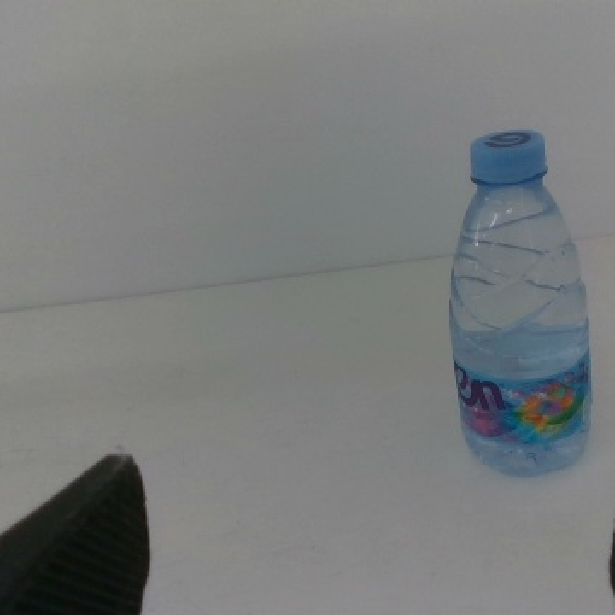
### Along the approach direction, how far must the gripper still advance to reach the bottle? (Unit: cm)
Still 21.0 cm.

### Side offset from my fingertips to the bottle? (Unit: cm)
7.0 cm to the right to line up with the bottle.

